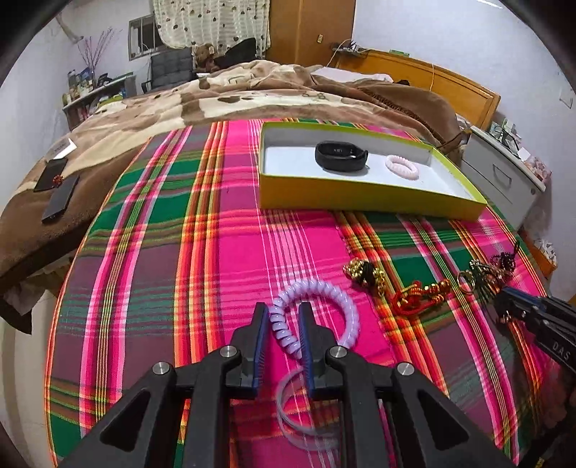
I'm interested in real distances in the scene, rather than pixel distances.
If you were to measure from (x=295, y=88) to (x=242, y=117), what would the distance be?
0.553 meters

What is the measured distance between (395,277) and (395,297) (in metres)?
0.021

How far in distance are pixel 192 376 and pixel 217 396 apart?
0.73 inches

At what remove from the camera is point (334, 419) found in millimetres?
90

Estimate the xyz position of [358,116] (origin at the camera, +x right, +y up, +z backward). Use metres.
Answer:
(0.244, 0.456, -0.616)

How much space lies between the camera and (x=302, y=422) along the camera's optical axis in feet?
0.289

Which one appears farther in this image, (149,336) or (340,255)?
(340,255)

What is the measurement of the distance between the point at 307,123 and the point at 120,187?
0.255 meters

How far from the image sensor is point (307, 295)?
5.42 inches

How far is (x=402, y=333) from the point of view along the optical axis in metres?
0.123

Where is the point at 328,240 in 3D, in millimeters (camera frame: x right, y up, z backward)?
(34, 9, -170)

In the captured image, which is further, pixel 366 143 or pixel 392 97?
pixel 392 97

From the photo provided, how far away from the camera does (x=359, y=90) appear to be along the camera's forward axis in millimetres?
803

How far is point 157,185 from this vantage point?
206 mm

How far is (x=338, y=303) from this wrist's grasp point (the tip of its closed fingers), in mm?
33

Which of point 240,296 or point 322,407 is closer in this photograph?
point 322,407

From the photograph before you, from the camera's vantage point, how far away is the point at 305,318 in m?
0.107

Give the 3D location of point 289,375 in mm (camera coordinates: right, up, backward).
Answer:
(2, -66, -105)

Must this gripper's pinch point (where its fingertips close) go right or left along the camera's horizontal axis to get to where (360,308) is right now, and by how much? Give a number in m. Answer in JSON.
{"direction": "right", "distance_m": 0.049}

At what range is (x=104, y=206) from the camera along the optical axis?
183 mm

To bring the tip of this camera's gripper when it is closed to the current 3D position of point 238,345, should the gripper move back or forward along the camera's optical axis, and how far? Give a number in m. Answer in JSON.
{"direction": "back", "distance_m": 0.046}

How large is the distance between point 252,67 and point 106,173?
1180mm

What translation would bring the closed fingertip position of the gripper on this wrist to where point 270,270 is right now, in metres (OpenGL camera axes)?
(-0.010, 0.022, -0.018)

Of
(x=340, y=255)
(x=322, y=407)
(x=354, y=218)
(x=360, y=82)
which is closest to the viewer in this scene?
(x=322, y=407)

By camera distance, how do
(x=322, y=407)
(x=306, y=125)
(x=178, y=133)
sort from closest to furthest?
(x=322, y=407), (x=306, y=125), (x=178, y=133)

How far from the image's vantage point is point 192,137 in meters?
0.294

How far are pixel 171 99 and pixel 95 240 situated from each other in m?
0.860
